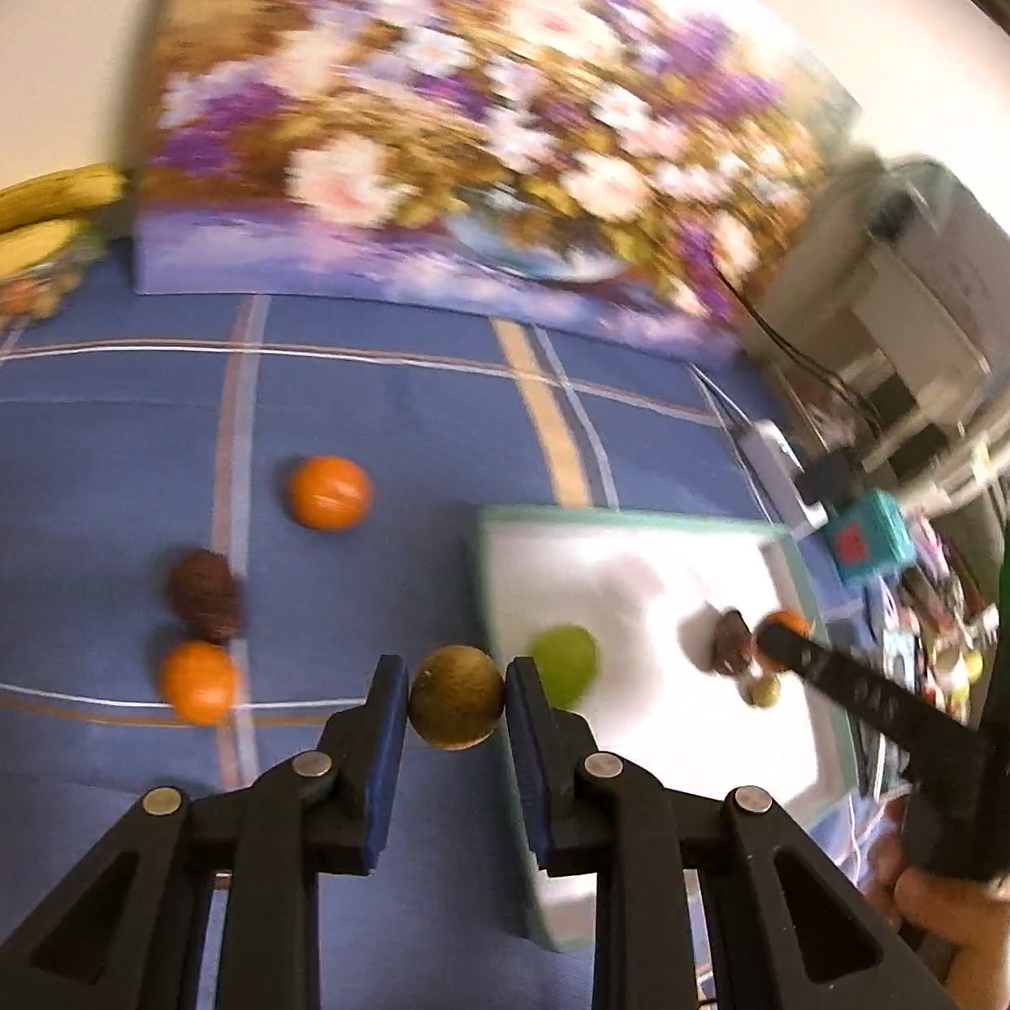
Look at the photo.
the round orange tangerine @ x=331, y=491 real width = 41mm
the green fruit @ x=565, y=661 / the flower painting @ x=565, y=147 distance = 354mm
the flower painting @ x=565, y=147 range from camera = 281mm
